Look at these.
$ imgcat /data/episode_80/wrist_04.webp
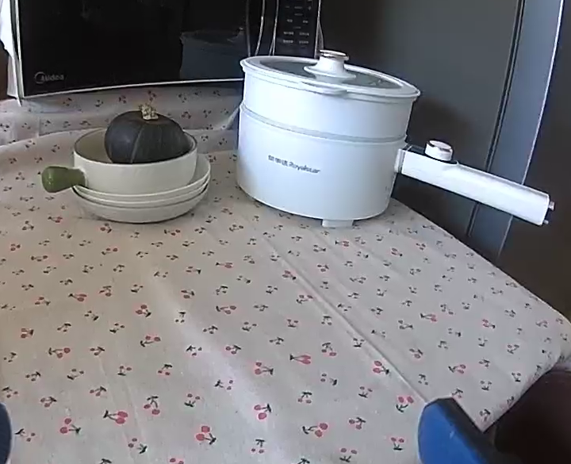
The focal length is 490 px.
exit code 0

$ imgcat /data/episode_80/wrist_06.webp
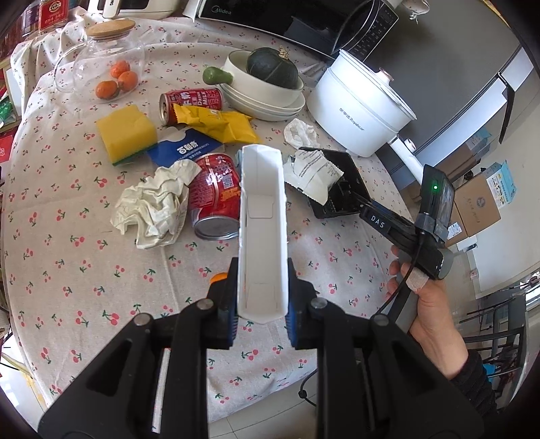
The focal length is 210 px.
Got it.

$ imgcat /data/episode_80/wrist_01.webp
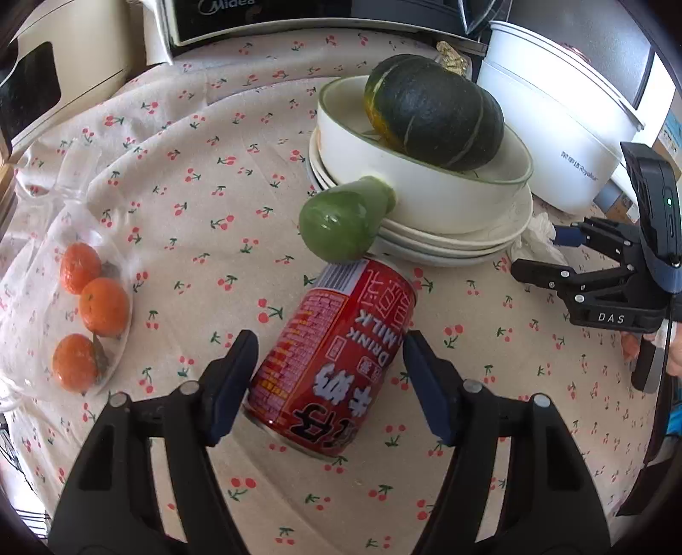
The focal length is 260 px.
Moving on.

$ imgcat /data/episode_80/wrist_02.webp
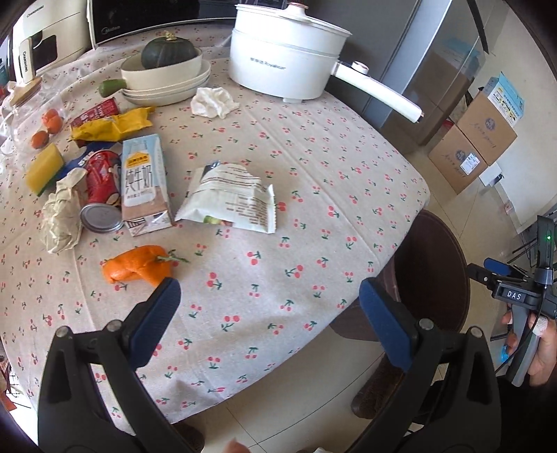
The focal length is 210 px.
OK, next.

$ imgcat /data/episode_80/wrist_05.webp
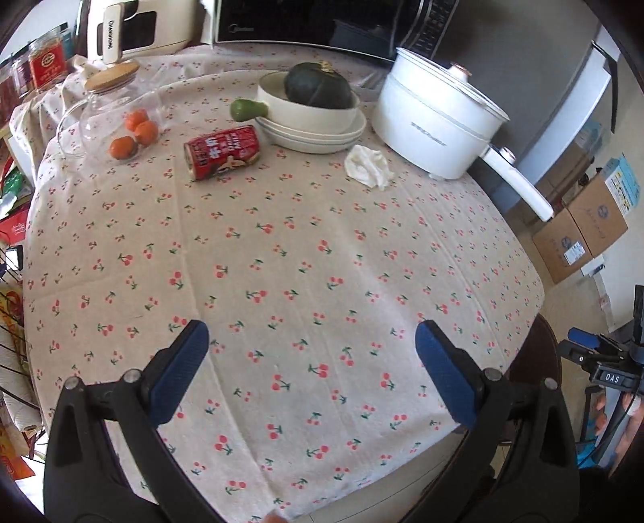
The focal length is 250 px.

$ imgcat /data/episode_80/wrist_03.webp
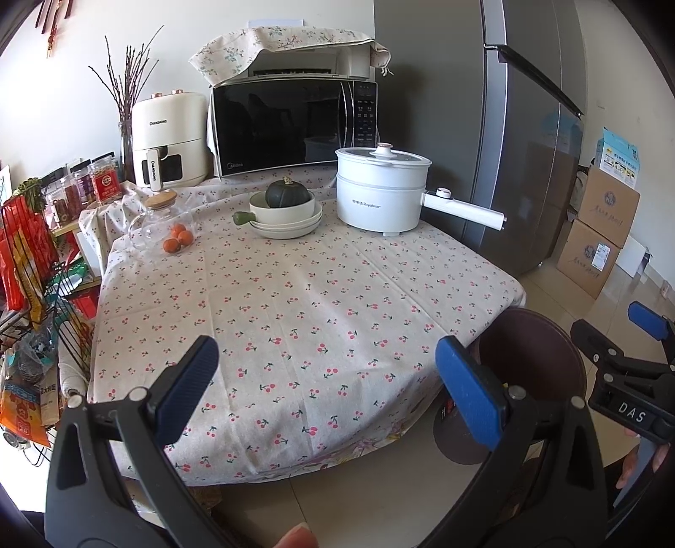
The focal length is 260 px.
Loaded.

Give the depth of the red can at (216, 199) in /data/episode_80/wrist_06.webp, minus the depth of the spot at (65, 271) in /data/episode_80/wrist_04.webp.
-25.2 cm
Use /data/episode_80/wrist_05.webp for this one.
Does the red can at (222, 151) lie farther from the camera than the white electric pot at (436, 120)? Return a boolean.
false
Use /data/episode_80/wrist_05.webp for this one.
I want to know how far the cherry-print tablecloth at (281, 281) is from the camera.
22.9 cm
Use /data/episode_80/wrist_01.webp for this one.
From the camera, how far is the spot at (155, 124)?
16.1 cm
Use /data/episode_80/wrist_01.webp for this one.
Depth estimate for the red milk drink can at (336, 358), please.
8.9 cm
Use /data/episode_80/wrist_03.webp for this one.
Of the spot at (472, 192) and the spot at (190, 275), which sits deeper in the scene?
the spot at (472, 192)
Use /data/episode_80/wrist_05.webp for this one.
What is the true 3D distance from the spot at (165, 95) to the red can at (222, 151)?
22.5 cm
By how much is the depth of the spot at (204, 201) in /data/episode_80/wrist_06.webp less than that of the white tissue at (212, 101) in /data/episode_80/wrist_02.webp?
7.9 cm
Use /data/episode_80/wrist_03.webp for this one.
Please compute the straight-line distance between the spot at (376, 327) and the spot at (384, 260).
18.4 cm
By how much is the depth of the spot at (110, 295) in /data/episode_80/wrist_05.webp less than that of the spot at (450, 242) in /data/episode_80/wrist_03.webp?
39.4 cm
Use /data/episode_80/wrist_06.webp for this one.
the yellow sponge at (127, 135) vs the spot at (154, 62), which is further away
the spot at (154, 62)
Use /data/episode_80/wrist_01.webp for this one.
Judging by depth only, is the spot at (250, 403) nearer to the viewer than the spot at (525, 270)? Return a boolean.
true
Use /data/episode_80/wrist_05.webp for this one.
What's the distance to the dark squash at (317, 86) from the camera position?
27.1 cm
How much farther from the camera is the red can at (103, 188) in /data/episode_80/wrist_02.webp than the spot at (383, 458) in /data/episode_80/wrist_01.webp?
4.9 cm
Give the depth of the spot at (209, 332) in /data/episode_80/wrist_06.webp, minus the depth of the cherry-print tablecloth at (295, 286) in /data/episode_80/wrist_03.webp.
-37.0 cm
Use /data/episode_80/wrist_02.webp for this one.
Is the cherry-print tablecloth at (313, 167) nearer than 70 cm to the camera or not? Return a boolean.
true
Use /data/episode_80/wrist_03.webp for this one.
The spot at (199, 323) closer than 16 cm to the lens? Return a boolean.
false
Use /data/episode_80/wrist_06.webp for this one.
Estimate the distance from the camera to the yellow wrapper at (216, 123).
22.7 cm
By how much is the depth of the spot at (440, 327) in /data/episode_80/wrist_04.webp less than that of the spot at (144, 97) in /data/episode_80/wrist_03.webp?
10.1 cm
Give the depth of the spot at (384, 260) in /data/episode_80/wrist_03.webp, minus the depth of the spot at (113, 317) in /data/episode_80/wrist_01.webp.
37.9 cm
